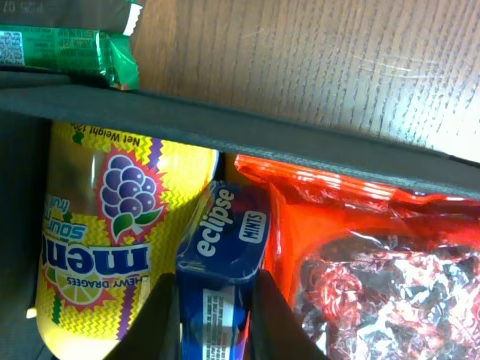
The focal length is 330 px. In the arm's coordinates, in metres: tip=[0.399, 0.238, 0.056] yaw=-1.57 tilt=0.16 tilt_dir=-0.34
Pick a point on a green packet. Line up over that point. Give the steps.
Green packet: pixel (79, 51)
Going straight down, the gripper lands at: (208, 297)
Gap right in the image ~ -0.046 m
Gap up in the image ~ 0.072 m
Image right, in the arm's axes = (cos(yaw), sin(yaw)) = (cos(-1.57), sin(-1.57)) = (0.001, -1.000)
Image up, in the arm's axes = (-sin(yaw), cos(yaw)) = (1.000, 0.001)
Move = gap right * image right + gap up * image up = -0.046 * (0.001, -1.000) + 0.072 * (1.000, 0.001) = (0.072, 0.046) m
Target = tip + move = (0.399, 0.238) + (0.072, 0.046) = (0.471, 0.284) m
Length of the move = sqrt(0.072**2 + 0.046**2) = 0.085 m
Already lined up (within 0.02 m)? 0.085 >= 0.02, so no
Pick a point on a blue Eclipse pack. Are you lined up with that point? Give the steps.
Blue Eclipse pack: pixel (222, 248)
Going straight down, the gripper lands at: (208, 297)
Gap right in the image ~ 0.003 m
Gap up in the image ~ 0.018 m
Image right, in the arm's axes = (cos(yaw), sin(yaw)) = (cos(-1.57), sin(-1.57)) = (0.001, -1.000)
Image up, in the arm's axes = (-sin(yaw), cos(yaw)) = (1.000, 0.001)
Move = gap right * image right + gap up * image up = 0.003 * (0.001, -1.000) + 0.018 * (1.000, 0.001) = (0.018, -0.003) m
Target = tip + move = (0.399, 0.238) + (0.018, -0.003) = (0.417, 0.235) m
Length of the move = sqrt(0.018**2 + (-0.003)**2) = 0.018 m
Lined up (within 0.02 m)? 0.018 < 0.02, so yes
